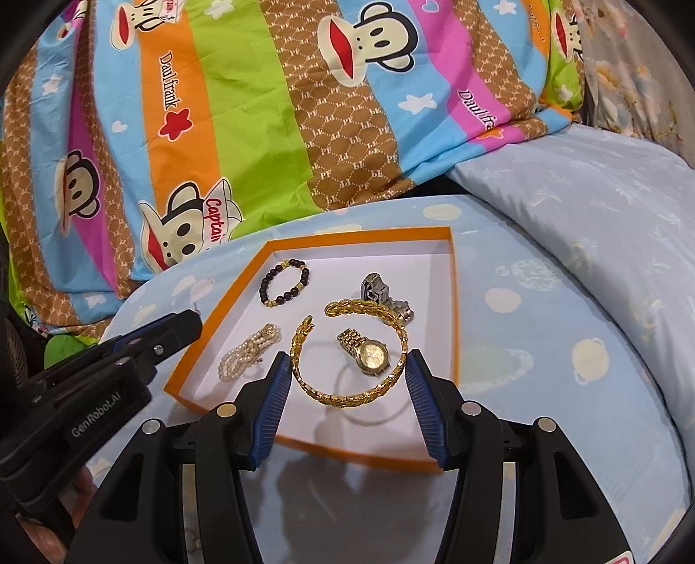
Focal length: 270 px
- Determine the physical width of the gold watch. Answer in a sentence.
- I'd put it at 0.7 inches.
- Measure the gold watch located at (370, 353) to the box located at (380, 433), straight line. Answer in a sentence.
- My estimate is 2.2 inches.
